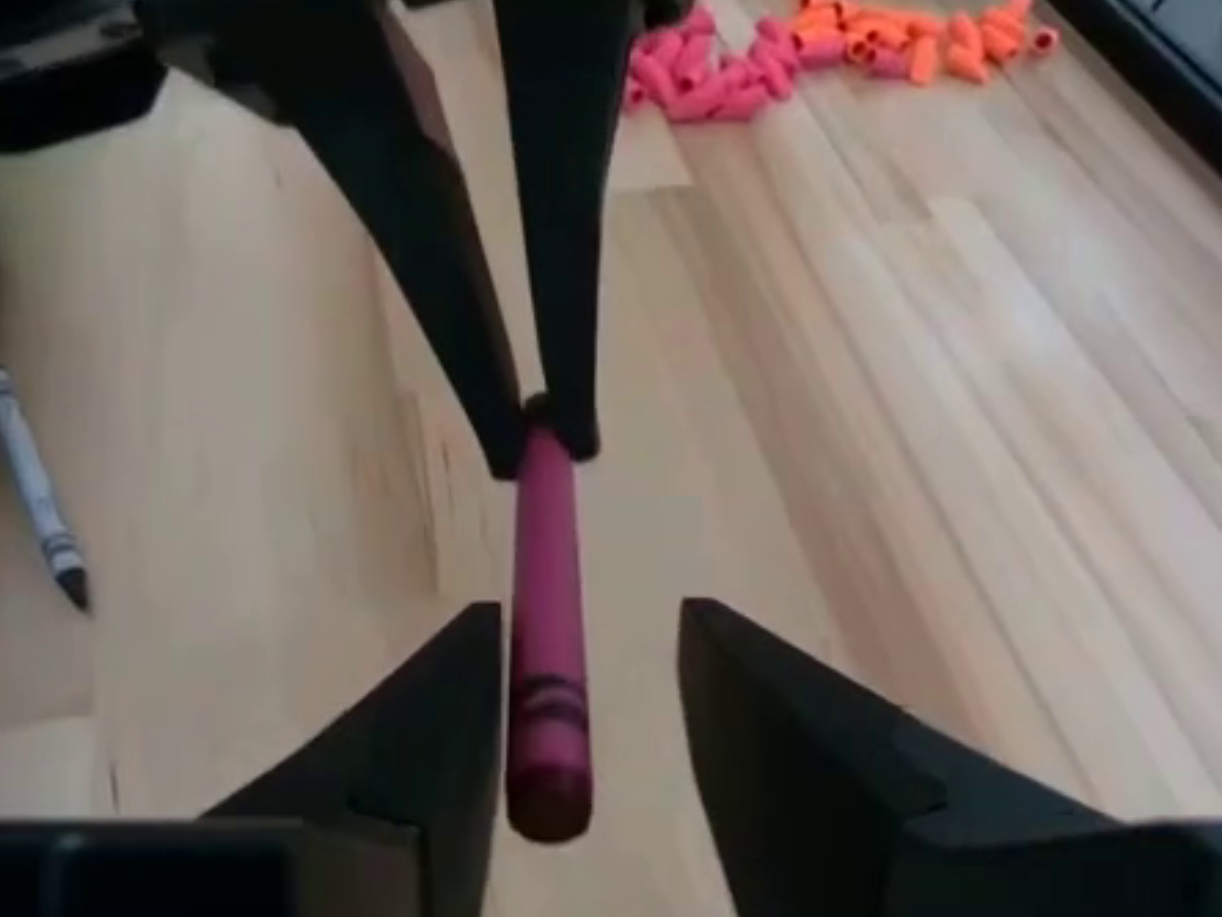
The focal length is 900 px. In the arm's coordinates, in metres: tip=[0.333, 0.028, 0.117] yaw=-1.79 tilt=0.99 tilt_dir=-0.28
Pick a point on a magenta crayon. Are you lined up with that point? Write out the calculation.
Magenta crayon: pixel (551, 780)
Where the gripper would land, going straight down: (517, 868)
Offset right in the image ≈ -0.008 m (measured in the arm's xy plane; from this camera angle, the point appears right of the landing spot)
Offset up in the image ≈ -0.023 m (measured in the arm's xy plane; from this camera angle, the point appears above the landing spot)
Image right, in the arm's axes = (cos(yaw), sin(yaw)) = (cos(-1.79), sin(-1.79)) = (-0.217, -0.976)
Image up, in the arm's axes = (-sin(yaw), cos(yaw)) = (0.976, -0.217)
Move = offset right · image right + offset up · image up = -0.008 · (-0.217, -0.976) + (-0.023) · (0.976, -0.217) = (-0.021, 0.013) m
New position = tip + move = (0.333, 0.028) + (-0.021, 0.013) = (0.312, 0.041) m
Distance to move = √((-0.021)² + 0.013²) = 0.025 m
Lined up (within 0.02 m)? 0.025 ≥ 0.02, so no
